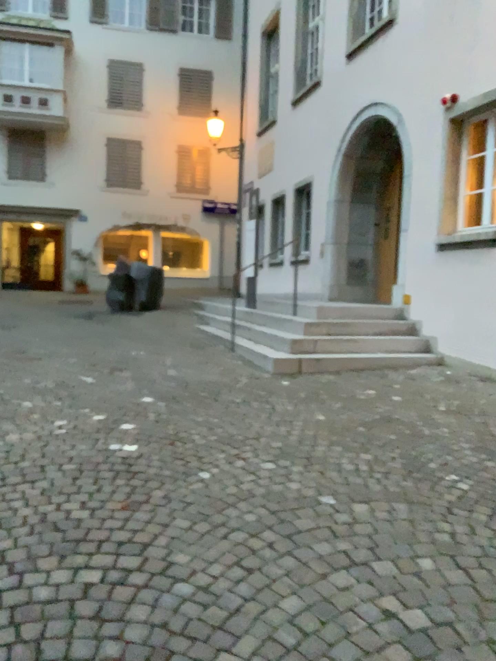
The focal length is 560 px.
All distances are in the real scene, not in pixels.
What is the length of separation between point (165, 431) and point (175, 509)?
1.16m

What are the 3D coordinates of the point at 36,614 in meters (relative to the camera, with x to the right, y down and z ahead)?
(-0.76, 1.05, 2.00)

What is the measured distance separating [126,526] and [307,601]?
948 mm

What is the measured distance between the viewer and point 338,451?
363cm

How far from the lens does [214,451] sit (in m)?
3.59

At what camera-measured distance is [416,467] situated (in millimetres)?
3404

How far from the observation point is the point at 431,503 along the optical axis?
9.63 feet

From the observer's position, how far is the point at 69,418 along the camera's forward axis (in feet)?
13.6

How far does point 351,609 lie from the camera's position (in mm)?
2082

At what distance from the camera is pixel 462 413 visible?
4469 mm

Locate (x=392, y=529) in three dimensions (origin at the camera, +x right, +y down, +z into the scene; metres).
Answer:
(0.70, 0.98, 2.65)

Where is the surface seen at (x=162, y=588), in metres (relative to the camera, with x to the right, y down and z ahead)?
(-0.33, 1.04, 2.18)

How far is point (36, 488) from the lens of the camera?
9.86ft

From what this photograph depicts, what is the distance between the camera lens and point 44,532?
101 inches

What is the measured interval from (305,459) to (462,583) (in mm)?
1358

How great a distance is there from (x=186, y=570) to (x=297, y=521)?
25.6 inches
